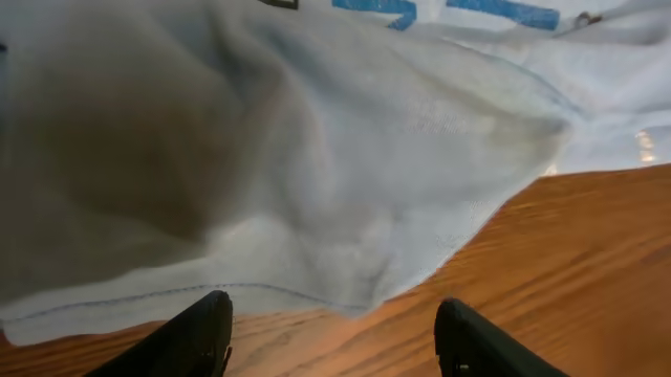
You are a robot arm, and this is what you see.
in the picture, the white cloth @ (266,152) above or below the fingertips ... Above.
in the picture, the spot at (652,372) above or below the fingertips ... Below.
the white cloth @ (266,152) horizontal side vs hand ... Left.
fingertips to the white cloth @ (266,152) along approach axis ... 4.1 centimetres.
